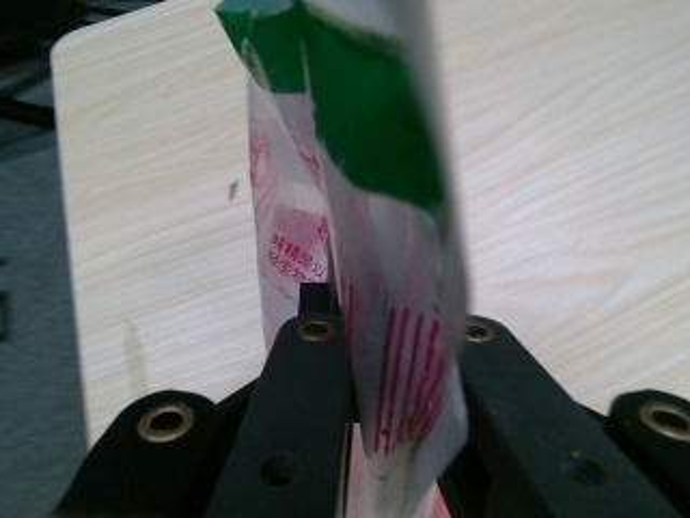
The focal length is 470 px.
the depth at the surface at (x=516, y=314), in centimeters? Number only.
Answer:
25
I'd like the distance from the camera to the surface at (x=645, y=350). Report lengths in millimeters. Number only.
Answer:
233
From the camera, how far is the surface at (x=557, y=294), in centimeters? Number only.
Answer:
25
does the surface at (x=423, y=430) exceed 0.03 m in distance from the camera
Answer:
yes
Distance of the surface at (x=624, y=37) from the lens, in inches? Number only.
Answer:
13
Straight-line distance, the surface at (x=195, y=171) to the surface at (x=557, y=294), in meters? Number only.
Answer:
0.24
